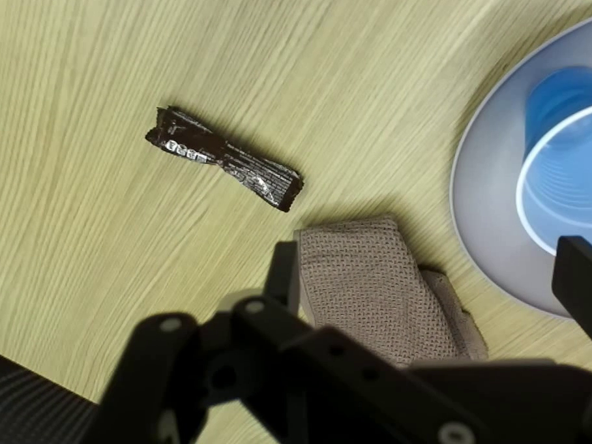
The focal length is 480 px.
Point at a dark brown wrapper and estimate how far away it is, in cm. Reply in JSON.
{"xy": [180, 135], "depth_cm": 37.3}
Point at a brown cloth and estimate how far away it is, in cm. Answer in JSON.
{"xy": [392, 306], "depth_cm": 41.3}
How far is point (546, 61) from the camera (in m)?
0.312
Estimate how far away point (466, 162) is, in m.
0.357
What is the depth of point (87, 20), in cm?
36.3
